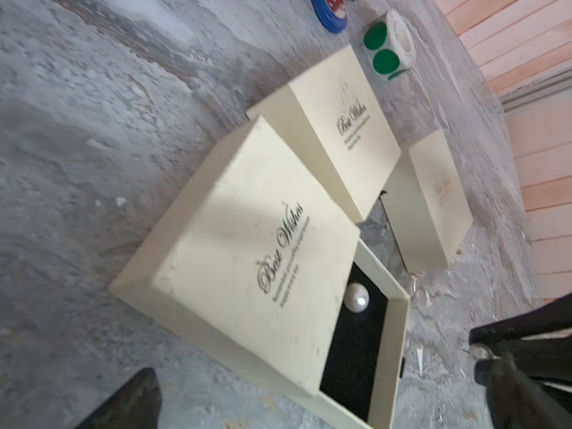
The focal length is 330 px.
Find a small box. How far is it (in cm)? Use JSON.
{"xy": [324, 111], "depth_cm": 17.7}
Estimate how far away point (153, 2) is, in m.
0.157
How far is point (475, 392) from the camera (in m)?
0.319
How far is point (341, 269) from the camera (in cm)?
15.8
